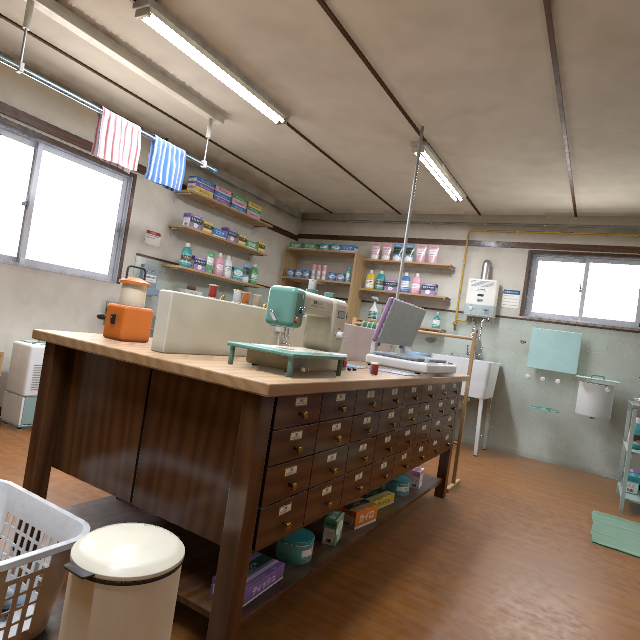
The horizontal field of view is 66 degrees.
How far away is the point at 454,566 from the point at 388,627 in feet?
2.086

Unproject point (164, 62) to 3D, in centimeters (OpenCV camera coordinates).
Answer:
(-93.9, -155.4, 294.1)

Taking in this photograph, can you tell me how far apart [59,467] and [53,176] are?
2610 millimetres

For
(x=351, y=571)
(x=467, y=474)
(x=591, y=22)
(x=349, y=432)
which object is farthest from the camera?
(x=467, y=474)

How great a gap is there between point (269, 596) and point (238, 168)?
13.603ft

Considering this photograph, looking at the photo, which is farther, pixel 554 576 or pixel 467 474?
pixel 467 474

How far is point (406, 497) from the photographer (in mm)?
2571

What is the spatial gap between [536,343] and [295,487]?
3.928m

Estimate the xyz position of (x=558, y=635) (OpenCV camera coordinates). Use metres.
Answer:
(0.831, 1.099, 1.696)

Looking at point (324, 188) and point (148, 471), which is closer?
point (148, 471)

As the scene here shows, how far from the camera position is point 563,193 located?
13.593ft

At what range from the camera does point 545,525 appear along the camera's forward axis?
282.5 cm

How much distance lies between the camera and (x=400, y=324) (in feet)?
8.920

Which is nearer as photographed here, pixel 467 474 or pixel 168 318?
pixel 168 318

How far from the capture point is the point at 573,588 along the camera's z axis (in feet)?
6.806

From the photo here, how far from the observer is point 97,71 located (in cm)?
319.3

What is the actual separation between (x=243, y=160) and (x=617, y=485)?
4.170 meters

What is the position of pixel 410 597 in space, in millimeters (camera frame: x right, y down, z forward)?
(334, 1025, 1800)

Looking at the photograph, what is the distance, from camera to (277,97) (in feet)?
10.414

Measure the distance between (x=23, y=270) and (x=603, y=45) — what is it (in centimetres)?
365.9

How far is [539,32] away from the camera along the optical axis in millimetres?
2166

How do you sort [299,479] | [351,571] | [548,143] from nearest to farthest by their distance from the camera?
[299,479]
[351,571]
[548,143]

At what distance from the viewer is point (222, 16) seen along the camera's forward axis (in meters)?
2.399
